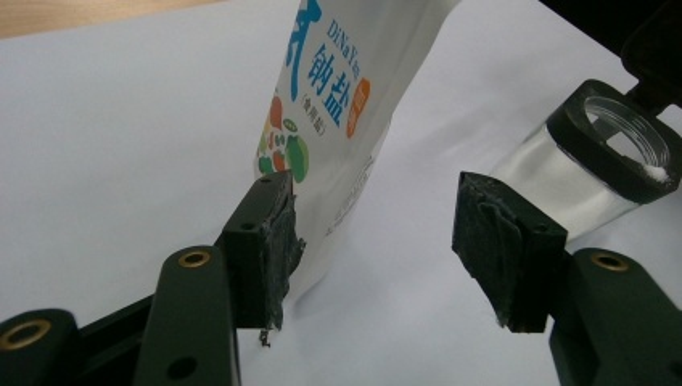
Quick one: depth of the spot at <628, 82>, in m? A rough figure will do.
Roughly 0.44 metres from the viewpoint.

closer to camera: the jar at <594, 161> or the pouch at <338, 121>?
The pouch is nearer the lens.

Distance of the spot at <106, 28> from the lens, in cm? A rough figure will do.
The spot at <106, 28> sits about 26 centimetres away.

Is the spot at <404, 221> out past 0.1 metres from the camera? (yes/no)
yes

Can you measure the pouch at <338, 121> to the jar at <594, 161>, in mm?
Close to 157 millimetres.

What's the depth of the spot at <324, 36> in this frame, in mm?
The spot at <324, 36> sits about 124 millimetres away.

